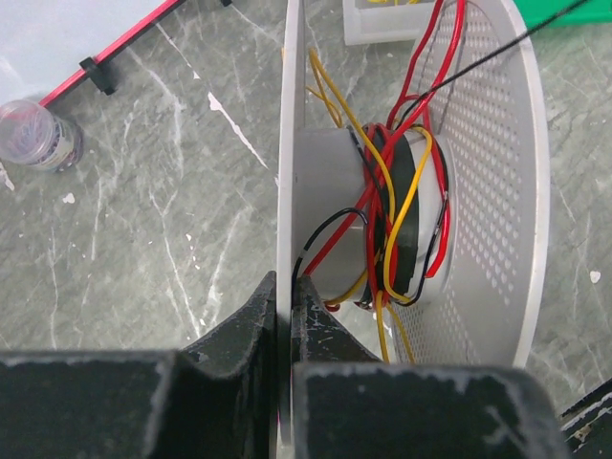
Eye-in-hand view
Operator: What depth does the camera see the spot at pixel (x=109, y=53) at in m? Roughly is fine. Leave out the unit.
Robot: 0.41
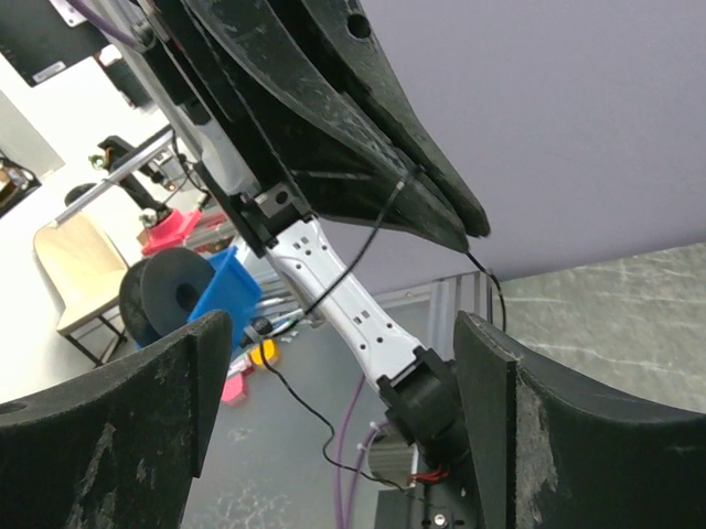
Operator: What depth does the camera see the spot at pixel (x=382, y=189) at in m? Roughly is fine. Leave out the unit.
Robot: 0.17
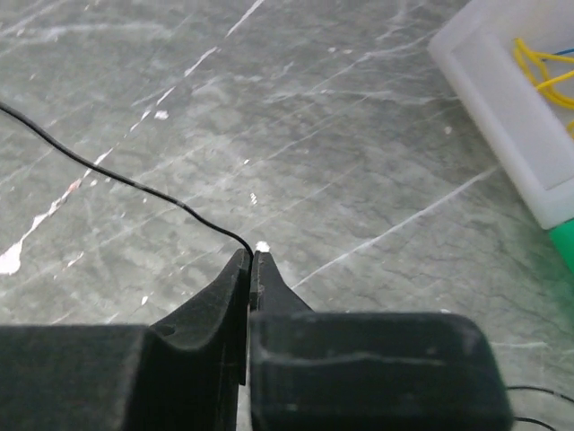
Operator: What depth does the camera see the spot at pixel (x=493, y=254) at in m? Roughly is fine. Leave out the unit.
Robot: 0.21
